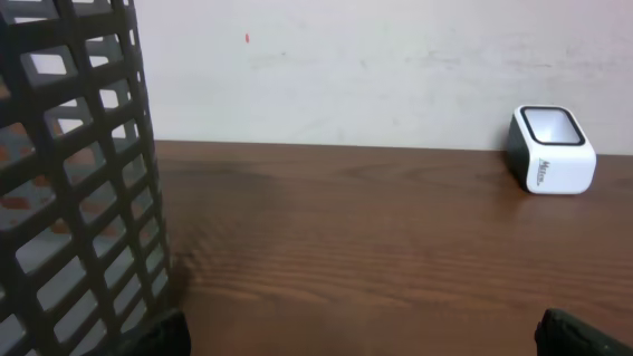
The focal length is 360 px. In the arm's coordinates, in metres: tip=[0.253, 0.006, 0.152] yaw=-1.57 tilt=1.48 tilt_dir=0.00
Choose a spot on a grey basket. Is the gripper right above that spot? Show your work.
Grey basket: pixel (83, 227)
Going straight down, the gripper lands: below the image
Gap right in the image ≈ -0.138 m
Gap up in the image ≈ 0.082 m
Image right, in the arm's axes = (cos(yaw), sin(yaw)) = (cos(-1.57), sin(-1.57)) = (0.001, -1.000)
Image up, in the arm's axes = (-sin(yaw), cos(yaw)) = (1.000, 0.001)
Move = gap right × image right + gap up × image up = -0.138 × (0.001, -1.000) + 0.082 × (1.000, 0.001) = (0.082, 0.138) m
Target = tip + move = (0.253, 0.006) + (0.082, 0.138) = (0.335, 0.144) m
Length of the move = √(0.082² + 0.138²) = 0.161 m
Lined up (within 0.02 m)? 0.161 ≥ 0.02, so no
